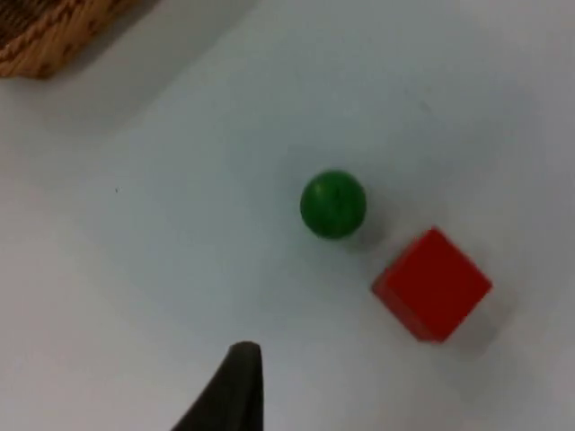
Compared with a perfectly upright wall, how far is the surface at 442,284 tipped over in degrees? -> About 87°
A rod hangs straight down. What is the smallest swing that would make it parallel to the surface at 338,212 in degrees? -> About 66°
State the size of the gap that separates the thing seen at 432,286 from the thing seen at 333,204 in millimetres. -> About 32 mm
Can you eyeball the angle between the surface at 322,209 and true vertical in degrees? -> About 59°
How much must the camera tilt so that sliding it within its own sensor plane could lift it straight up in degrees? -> About 77°
